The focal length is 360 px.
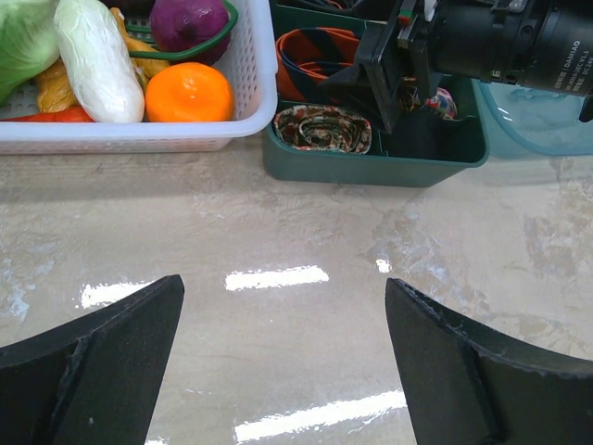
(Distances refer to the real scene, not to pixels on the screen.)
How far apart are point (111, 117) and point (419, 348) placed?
30.0 centimetres

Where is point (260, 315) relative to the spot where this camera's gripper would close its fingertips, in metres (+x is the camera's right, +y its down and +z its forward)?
(-0.033, 0.064, 0.205)

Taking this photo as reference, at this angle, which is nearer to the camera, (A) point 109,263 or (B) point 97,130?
(B) point 97,130

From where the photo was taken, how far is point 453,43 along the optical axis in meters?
0.23

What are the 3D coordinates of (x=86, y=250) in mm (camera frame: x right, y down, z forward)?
(-199, 23, 330)

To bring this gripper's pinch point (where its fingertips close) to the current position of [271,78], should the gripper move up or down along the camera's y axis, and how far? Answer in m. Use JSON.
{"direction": "up", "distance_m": 0.150}

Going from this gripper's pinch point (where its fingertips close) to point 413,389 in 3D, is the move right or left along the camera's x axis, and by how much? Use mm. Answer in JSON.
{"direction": "right", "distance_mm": 43}

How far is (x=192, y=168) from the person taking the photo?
37.7cm

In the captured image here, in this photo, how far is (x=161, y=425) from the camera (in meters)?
0.31

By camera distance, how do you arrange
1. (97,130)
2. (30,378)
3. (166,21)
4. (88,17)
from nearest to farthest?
(30,378) → (97,130) → (88,17) → (166,21)

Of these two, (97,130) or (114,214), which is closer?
(97,130)

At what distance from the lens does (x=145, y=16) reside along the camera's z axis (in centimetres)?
39.0

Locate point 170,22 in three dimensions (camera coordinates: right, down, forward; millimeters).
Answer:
(-123, -189, 334)

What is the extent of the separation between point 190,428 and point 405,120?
0.36m

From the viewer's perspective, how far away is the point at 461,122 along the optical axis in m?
0.40

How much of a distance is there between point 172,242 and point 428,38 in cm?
27.6

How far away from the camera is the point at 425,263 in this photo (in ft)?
1.36

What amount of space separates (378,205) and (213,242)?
191mm

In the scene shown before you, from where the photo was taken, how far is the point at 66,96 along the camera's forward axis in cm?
33.3

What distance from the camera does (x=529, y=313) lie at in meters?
0.43

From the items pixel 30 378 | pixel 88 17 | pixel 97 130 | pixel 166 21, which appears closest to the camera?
pixel 30 378

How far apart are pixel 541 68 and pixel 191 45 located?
294mm

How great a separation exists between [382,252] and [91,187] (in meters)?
0.31

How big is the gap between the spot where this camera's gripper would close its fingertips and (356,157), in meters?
0.21

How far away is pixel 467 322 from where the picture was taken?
0.10m

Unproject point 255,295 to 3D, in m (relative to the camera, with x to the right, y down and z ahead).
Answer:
(-0.047, 0.069, 0.357)

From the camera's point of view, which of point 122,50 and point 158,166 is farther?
point 158,166
